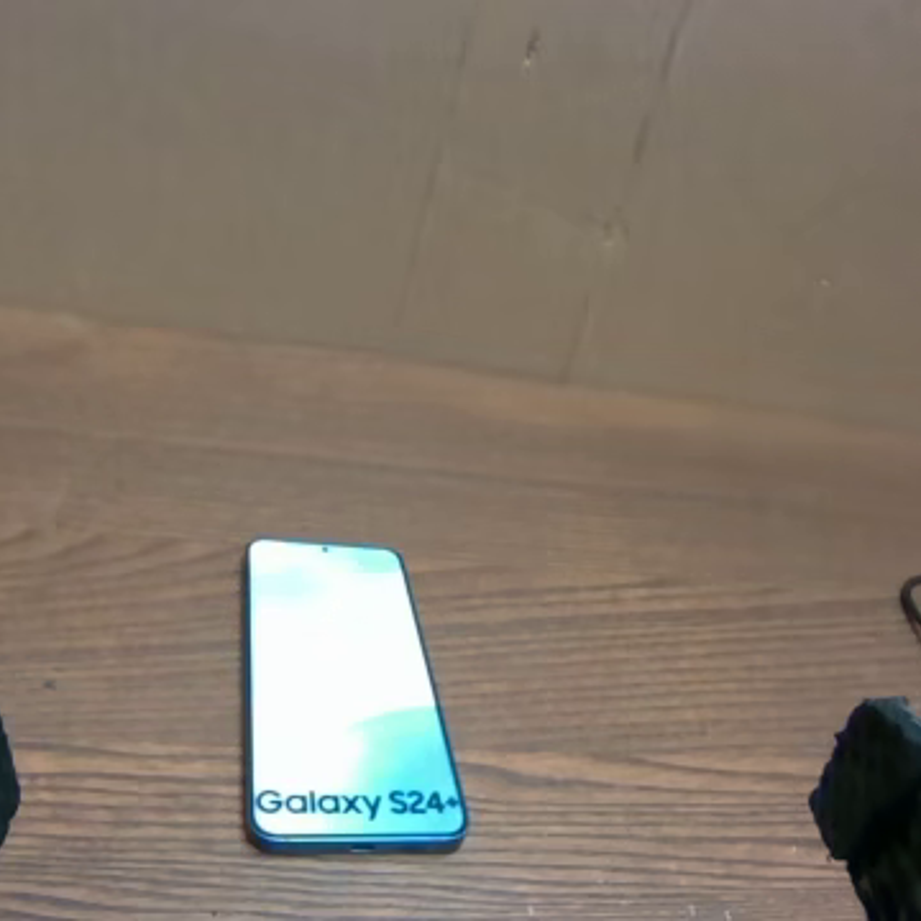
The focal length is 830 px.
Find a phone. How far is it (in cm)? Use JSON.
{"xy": [351, 784], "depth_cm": 28.3}
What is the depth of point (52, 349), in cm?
52.7
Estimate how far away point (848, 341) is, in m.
0.702
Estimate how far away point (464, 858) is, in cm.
28.0
